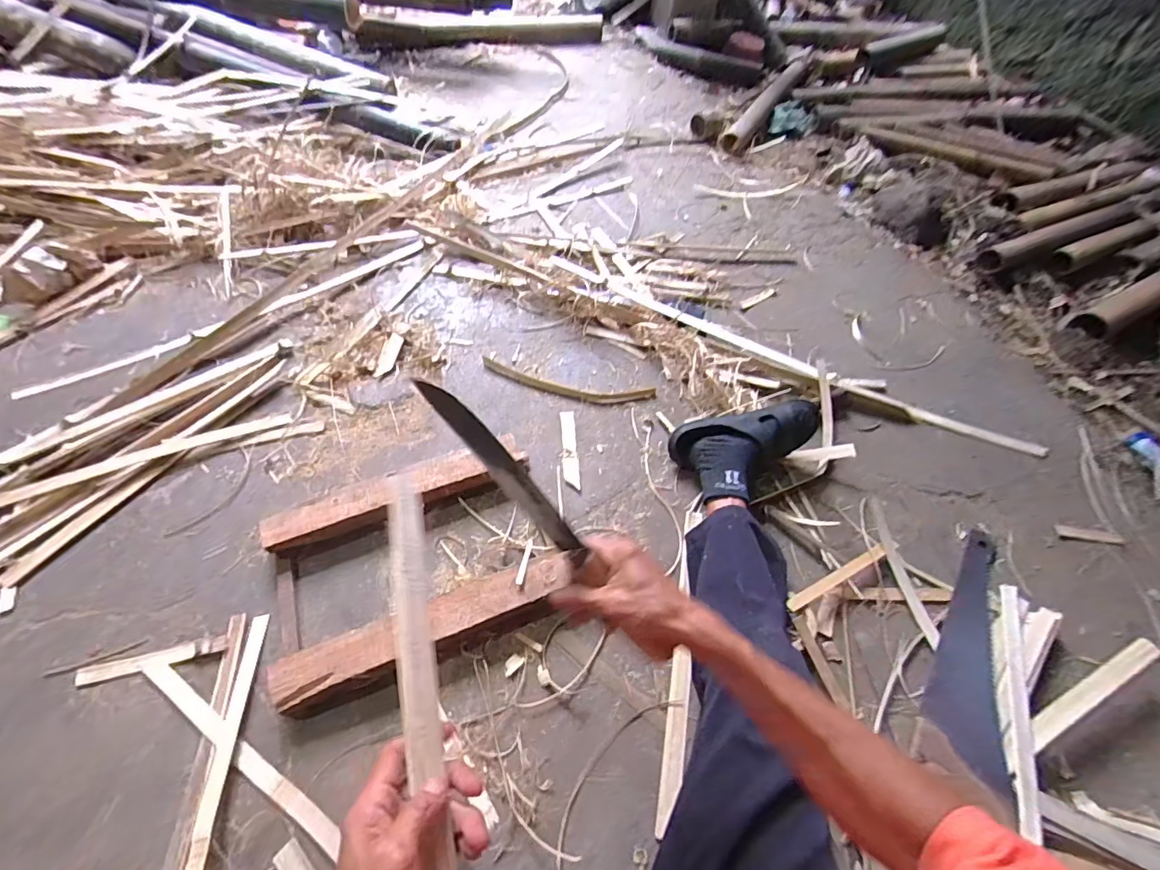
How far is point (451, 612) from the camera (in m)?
0.69
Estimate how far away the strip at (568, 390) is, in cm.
95.8
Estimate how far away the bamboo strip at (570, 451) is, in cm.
87.2
